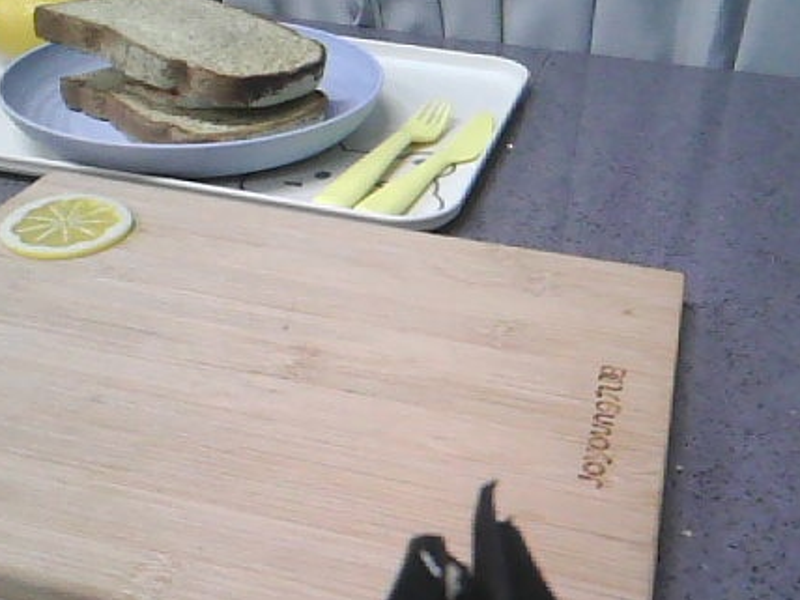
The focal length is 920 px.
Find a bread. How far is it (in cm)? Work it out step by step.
Pixel: (200, 49)
Endpoints: (56, 4), (310, 91)
Apparent size = sqrt((310 - 56)**2 + (91 - 4)**2) = 268 px
True size ~ 15.4 cm
Depth = focal length * true size / apparent size = 920 * 15.4 / 268 = 52.9 cm
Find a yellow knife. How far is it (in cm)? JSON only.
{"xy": [466, 146], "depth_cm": 56.6}
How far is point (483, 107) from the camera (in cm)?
62.7
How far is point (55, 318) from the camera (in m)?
0.378
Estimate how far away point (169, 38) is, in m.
0.526
